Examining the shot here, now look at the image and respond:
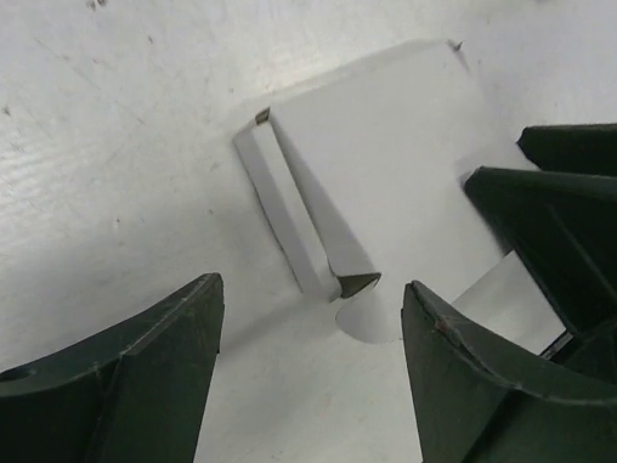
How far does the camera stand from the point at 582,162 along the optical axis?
0.227 meters

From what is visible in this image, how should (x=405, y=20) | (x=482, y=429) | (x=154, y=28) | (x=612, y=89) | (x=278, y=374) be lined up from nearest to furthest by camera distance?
(x=482, y=429) → (x=154, y=28) → (x=278, y=374) → (x=405, y=20) → (x=612, y=89)

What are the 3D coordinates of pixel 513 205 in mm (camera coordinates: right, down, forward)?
(86, -11, 196)

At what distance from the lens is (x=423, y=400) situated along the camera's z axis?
4.44 inches

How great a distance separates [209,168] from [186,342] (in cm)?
10.5

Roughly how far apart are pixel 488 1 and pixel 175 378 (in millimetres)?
300

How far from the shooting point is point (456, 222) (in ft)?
0.673

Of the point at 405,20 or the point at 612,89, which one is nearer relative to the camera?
the point at 405,20

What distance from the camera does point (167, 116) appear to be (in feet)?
0.640

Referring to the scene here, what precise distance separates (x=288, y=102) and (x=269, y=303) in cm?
8.8

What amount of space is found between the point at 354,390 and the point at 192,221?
11.7cm

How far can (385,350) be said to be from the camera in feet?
0.819

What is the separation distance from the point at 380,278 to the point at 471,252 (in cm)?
4.8

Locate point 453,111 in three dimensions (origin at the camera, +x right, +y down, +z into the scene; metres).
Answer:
(0.069, -0.057, 0.225)

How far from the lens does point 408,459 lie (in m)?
0.255

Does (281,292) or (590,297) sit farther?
(281,292)

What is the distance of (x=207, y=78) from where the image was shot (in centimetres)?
20.4

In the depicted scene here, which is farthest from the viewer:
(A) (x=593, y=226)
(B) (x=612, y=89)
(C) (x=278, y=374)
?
(B) (x=612, y=89)

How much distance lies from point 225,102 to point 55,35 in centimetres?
6.7

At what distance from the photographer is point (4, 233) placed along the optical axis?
0.545ft

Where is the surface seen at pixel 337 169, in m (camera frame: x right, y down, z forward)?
(0.012, -0.025, 0.192)

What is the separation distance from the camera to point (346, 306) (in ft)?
0.626

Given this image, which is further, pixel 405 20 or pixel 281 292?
pixel 405 20
